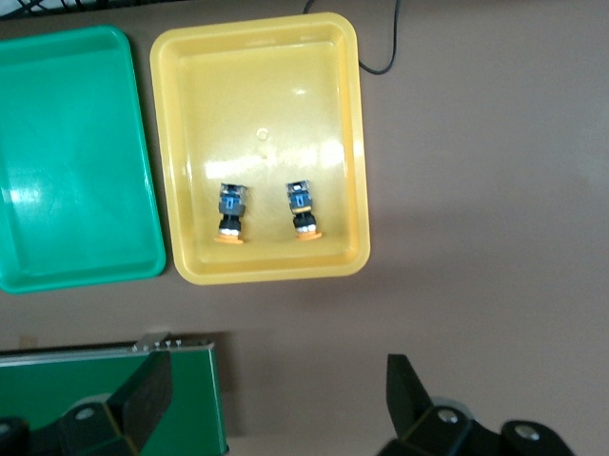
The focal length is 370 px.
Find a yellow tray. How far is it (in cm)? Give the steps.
Location: (257, 97)
Endpoints: (251, 21), (272, 279)
Size in pixels = sqrt((272 - 251)^2 + (279 - 21)^2) = 259 px
Actual size: about 33.4 cm
Distance from the camera = focal length * actual size / size in pixels = 370 * 33.4 / 259 = 47.7 cm
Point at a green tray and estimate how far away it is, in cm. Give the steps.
Location: (79, 216)
Endpoints: (53, 34), (84, 284)
Size in pixels = sqrt((84 - 53)^2 + (284 - 34)^2) = 252 px
Actual size: about 33.6 cm
Distance from the camera = focal length * actual size / size in pixels = 370 * 33.6 / 252 = 49.3 cm
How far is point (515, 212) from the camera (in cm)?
49.9
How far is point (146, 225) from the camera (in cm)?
52.3
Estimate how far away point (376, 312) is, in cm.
52.3
